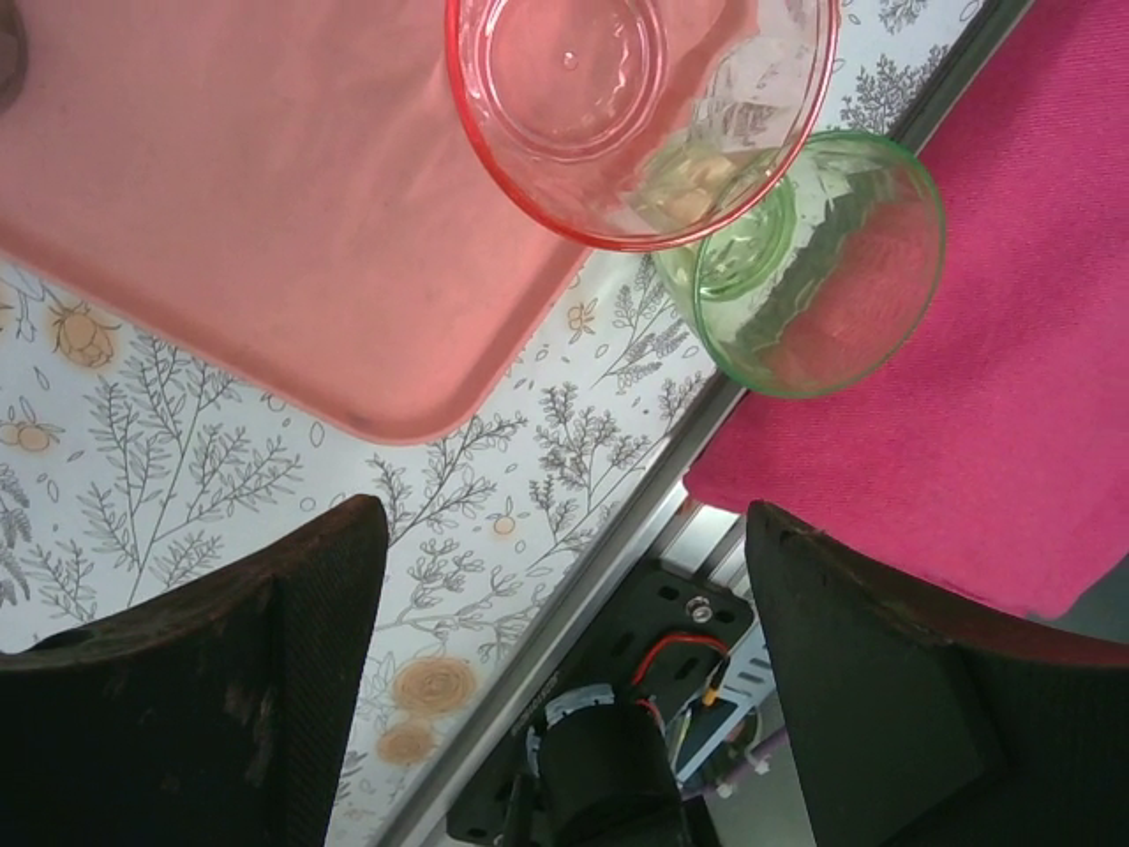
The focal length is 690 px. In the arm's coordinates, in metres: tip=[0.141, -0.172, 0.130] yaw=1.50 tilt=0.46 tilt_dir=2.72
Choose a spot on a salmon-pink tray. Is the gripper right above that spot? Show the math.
Salmon-pink tray: pixel (249, 175)
Going straight down, the gripper lands at: (514, 350)
Offset right in the image ~ -0.082 m
Offset up in the image ~ 0.061 m
Image right, in the arm's axes = (cos(yaw), sin(yaw)) = (cos(1.50), sin(1.50)) = (0.071, 0.997)
Image up, in the arm's axes = (-sin(yaw), cos(yaw)) = (-0.997, 0.071)
Move = offset right * image right + offset up * image up = -0.082 * (0.071, 0.997) + 0.061 * (-0.997, 0.071) = (-0.067, -0.077) m
New position = tip + move = (0.141, -0.172) + (-0.067, -0.077) = (0.074, -0.249) m
Distance to move = sqrt((-0.067)**2 + (-0.077)**2) = 0.102 m
Lined up (within 0.02 m)? 0.102 >= 0.02, so no
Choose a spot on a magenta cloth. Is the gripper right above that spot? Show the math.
Magenta cloth: pixel (971, 466)
Going straight down, the gripper lands at: (514, 350)
Offset right in the image ~ 0.169 m
Offset up in the image ~ -0.046 m
Image right, in the arm's axes = (cos(yaw), sin(yaw)) = (cos(1.50), sin(1.50)) = (0.071, 0.997)
Image up, in the arm's axes = (-sin(yaw), cos(yaw)) = (-0.997, 0.071)
Move = offset right * image right + offset up * image up = 0.169 * (0.071, 0.997) + (-0.046) * (-0.997, 0.071) = (0.058, 0.165) m
New position = tip + move = (0.141, -0.172) + (0.058, 0.165) = (0.199, -0.007) m
Distance to move = sqrt(0.058**2 + 0.165**2) = 0.175 m
Lined up (within 0.02 m)? 0.175 >= 0.02, so no
